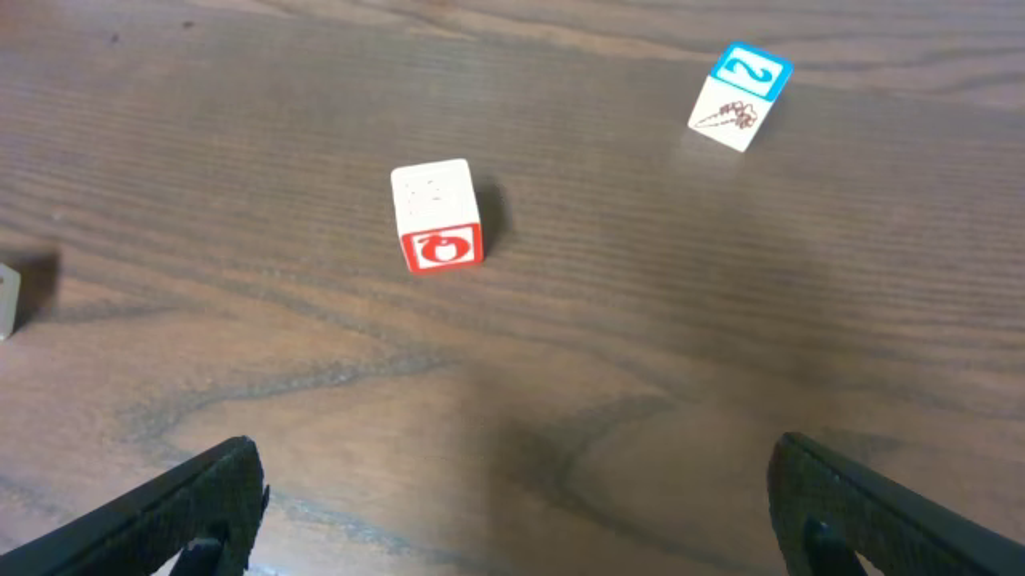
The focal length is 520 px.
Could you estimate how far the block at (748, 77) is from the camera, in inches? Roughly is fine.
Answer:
Around 9 inches
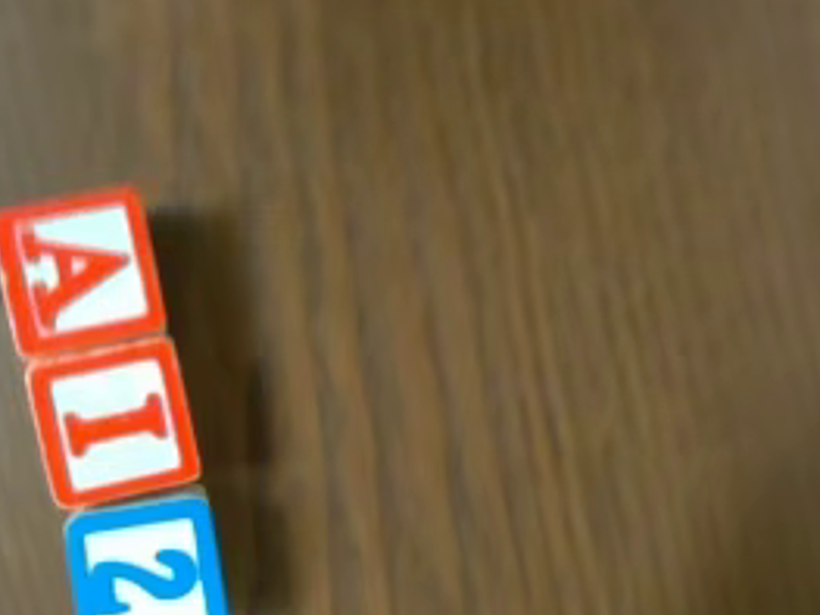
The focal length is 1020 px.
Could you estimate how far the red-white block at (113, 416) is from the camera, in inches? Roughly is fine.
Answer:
Around 8 inches
